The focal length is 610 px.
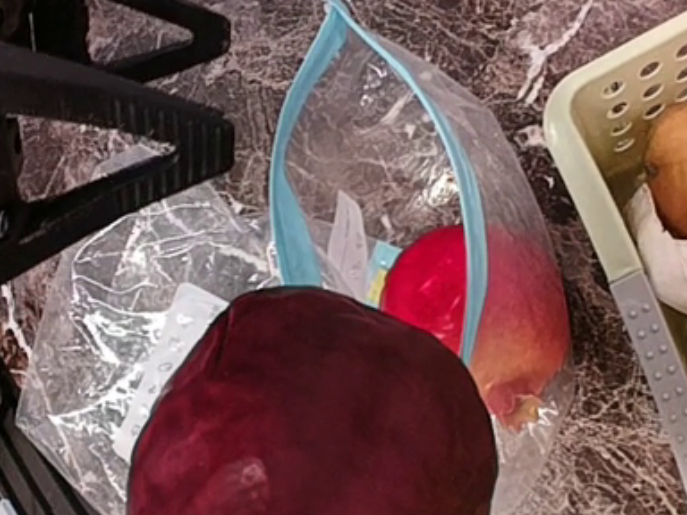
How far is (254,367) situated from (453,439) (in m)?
0.034

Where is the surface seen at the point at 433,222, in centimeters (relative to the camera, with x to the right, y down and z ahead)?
(4.2, -1.6, 28.6)

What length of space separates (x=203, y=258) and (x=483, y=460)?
273 millimetres

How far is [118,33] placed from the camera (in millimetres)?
436

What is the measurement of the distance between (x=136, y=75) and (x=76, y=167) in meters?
0.237

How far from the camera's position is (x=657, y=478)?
21.7 centimetres

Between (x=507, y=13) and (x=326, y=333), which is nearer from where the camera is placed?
(x=326, y=333)

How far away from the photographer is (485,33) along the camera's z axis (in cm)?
29.0

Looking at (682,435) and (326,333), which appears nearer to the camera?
(326,333)

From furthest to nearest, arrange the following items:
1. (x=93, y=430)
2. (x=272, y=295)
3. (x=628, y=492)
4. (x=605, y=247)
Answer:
(x=93, y=430) → (x=628, y=492) → (x=605, y=247) → (x=272, y=295)

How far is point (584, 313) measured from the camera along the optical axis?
0.806 feet

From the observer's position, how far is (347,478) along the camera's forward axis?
0.081 m

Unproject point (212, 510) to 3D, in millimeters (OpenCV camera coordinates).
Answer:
(-17, 34, 76)

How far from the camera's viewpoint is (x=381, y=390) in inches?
3.66

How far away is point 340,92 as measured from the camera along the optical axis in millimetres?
324

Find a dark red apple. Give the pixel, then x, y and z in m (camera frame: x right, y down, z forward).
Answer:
(313,485), at (-0.004, 0.031, 0.078)

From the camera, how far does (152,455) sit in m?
0.089

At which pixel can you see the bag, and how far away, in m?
(365, 143), 0.311 m

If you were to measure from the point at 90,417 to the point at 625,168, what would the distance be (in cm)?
34.6
